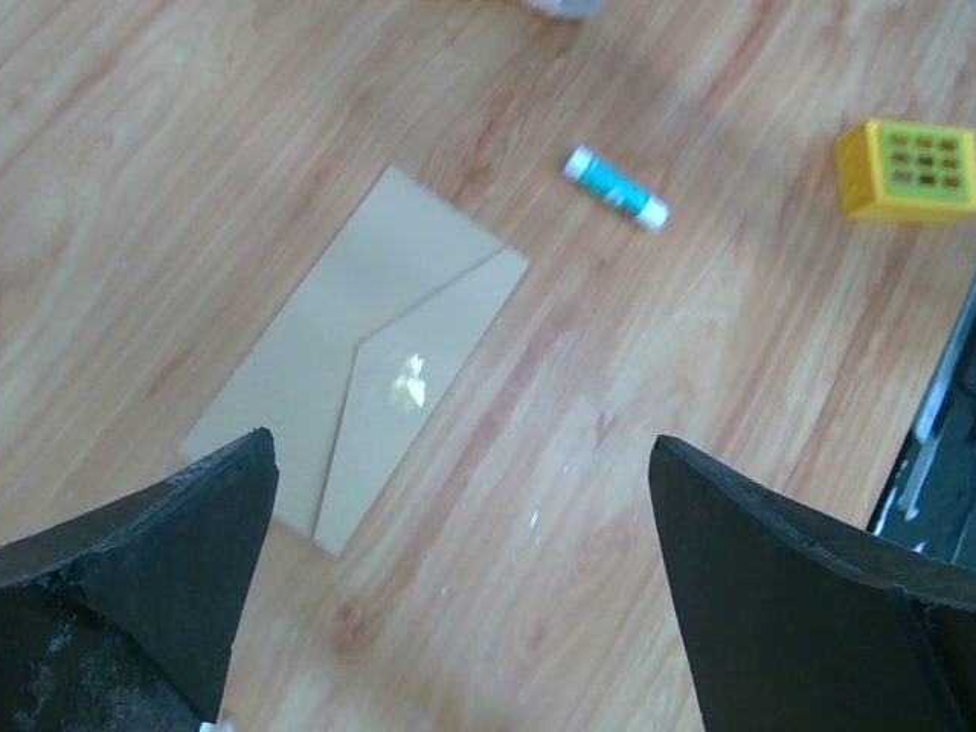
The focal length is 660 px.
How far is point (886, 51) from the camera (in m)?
0.532
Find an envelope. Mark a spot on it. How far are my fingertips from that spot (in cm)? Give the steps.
Where the fingertips would meet: at (461, 449), depth: about 14.9 cm
Envelope: at (340, 380), depth: about 39.7 cm
Ahead = object depth - fingertip depth = 39.7 - 14.9 = 24.8 cm
Right of the fingertips: about -7.5 cm
Down from the fingertips: about -1.3 cm
Straight-line distance = sqrt(ahead^2 + right^2 + down^2) = sqrt(24.8^2 + (-7.5)^2 + (-1.3)^2) = 25.9 cm
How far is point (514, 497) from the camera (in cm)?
41.1
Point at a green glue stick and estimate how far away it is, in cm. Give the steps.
Pixel: (587, 168)
Edge pixels: (569, 157), (664, 221)
Size in the image = sqrt((664 - 569)^2 + (221 - 157)^2) = 115 px
Actual size: about 7.7 cm
Distance from the camera = focal length * actual size / size in the image = 660 * 7.7 / 115 = 44.2 cm
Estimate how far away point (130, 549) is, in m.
0.085
